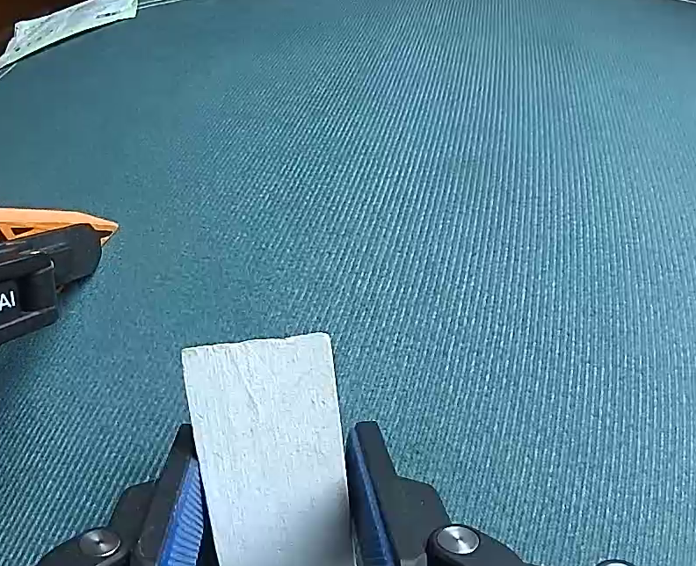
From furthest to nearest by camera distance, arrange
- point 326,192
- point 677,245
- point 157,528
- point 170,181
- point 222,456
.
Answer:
1. point 170,181
2. point 326,192
3. point 677,245
4. point 222,456
5. point 157,528

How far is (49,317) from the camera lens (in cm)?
12.3

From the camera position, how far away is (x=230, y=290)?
0.17m

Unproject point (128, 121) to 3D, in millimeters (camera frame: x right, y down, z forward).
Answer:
(-114, -87, 262)

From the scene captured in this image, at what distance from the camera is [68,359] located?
0.524 feet

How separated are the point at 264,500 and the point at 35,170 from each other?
232mm

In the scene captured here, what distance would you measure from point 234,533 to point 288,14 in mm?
323

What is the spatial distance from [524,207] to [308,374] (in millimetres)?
112

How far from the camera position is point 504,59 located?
0.25 meters

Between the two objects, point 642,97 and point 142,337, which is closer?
point 142,337

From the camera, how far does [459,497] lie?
0.385 ft

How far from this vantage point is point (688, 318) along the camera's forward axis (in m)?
0.14

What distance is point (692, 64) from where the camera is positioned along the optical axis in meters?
0.24

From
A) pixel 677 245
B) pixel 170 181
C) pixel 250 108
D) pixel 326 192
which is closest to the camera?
pixel 677 245

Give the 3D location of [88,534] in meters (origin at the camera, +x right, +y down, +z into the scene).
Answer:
(-0.041, 0.041, 0.073)

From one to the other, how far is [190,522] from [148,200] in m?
0.15

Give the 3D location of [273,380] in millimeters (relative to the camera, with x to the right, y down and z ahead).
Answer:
(-14, 19, 101)

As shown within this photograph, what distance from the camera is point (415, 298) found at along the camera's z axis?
15.9 centimetres

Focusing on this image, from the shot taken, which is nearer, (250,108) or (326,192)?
(326,192)

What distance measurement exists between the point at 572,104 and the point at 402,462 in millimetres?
177

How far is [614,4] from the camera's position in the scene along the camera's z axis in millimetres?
293

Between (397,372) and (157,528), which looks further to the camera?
(397,372)

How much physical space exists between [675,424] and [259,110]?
214 mm
